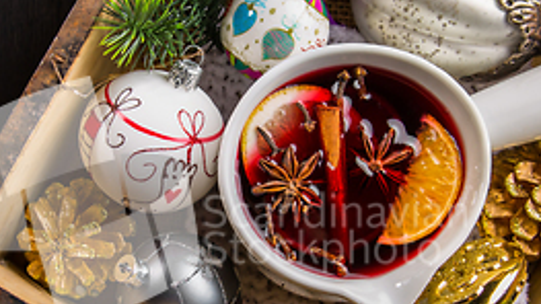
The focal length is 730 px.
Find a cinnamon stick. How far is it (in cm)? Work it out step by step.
Position in the image: (334, 171)
Edges: (330, 105), (344, 255)
Apparent size = √((344 - 330)² + (255 - 105)²) = 151 px
Physical size ≈ 6.3 cm
Depth = focal length · physical size / apparent size = 730 · 6.3 / 151 = 30.5 cm
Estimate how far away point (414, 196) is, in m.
0.305
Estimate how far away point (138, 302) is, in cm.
32.5
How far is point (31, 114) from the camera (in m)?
0.309
